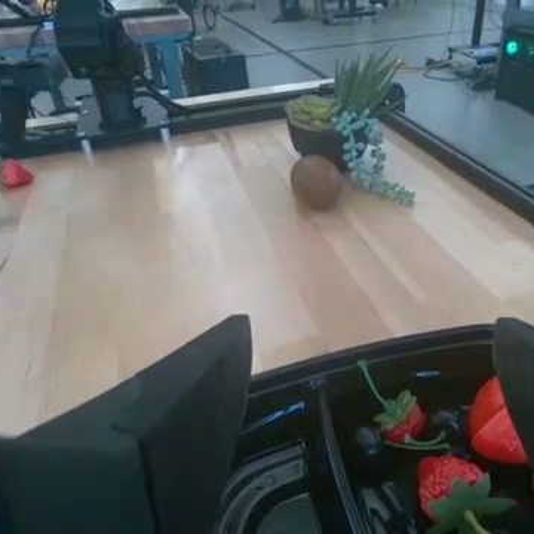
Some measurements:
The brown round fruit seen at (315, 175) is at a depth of 48.8cm.
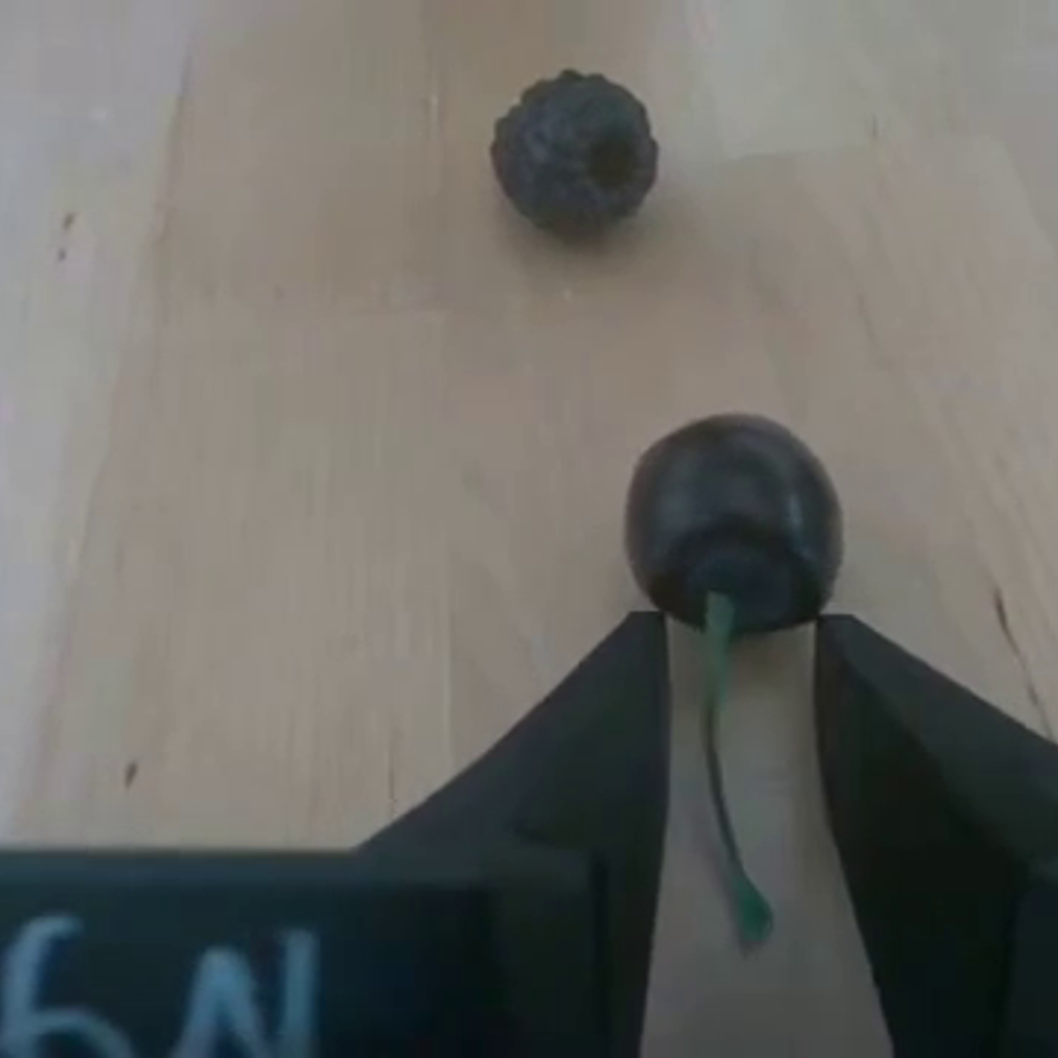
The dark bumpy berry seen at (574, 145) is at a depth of 13.2cm.
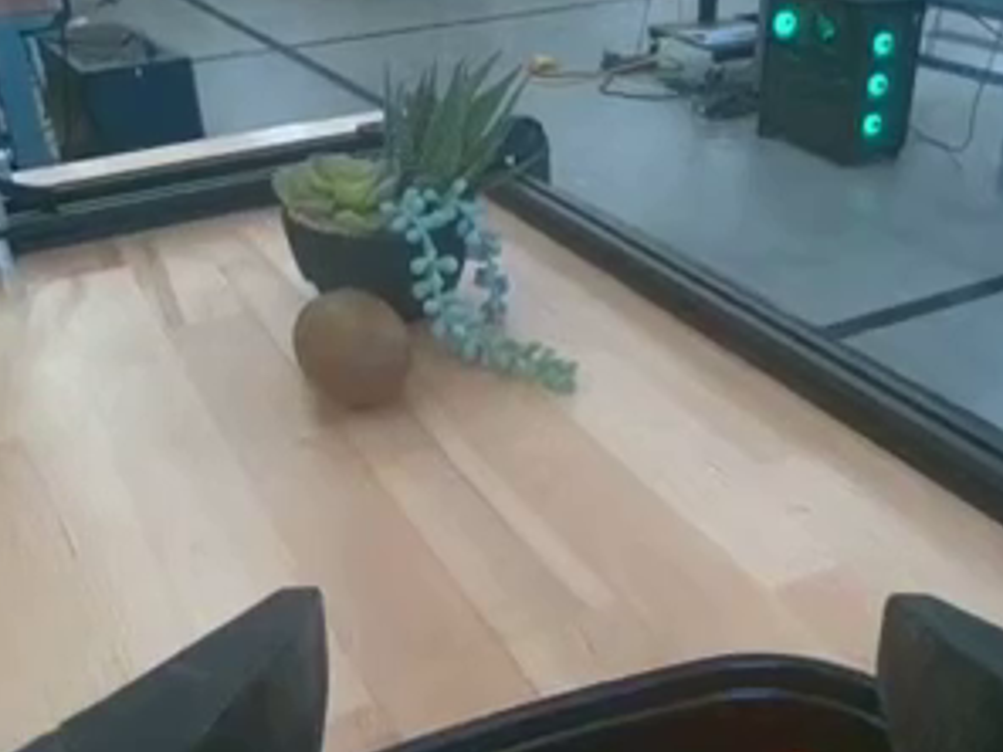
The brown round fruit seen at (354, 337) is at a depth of 49.2cm.
